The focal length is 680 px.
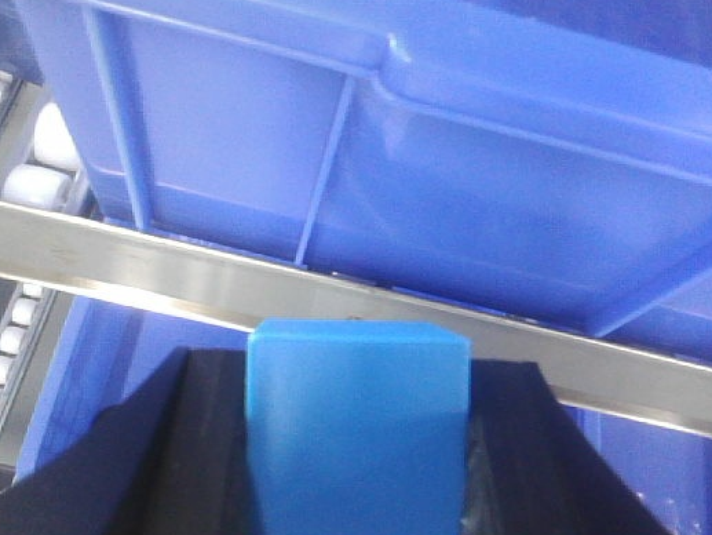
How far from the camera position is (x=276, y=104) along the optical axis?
0.201 metres

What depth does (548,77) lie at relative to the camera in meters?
0.158

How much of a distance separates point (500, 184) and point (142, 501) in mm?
167

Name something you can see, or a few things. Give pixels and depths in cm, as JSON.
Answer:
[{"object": "dark-blue bin", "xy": [463, 166], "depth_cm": 21.5}, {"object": "blue block", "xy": [356, 441], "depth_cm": 10.0}]

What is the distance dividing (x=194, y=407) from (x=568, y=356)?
0.233 metres

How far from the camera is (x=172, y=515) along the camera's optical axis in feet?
0.265

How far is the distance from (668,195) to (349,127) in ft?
0.323

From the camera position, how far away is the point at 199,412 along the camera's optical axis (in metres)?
0.099

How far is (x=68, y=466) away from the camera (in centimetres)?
7.9

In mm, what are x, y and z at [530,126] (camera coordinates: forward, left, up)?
(163, -41, 34)

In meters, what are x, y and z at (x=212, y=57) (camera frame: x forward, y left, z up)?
(0.184, 0.039, 0.057)

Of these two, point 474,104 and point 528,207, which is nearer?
point 474,104

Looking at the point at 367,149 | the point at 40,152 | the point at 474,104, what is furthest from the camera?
the point at 40,152

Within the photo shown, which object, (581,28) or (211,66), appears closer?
(211,66)

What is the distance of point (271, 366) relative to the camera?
99mm

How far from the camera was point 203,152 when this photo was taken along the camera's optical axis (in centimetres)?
23.6

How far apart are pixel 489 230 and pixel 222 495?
18.7 cm

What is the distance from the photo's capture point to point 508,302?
0.319m
